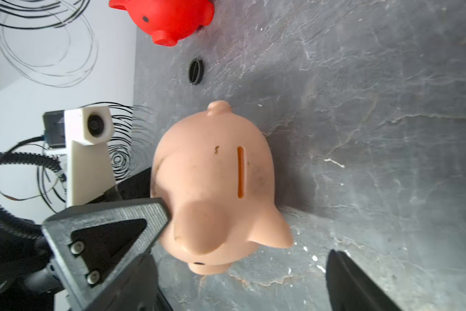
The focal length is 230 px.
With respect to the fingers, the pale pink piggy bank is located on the left.
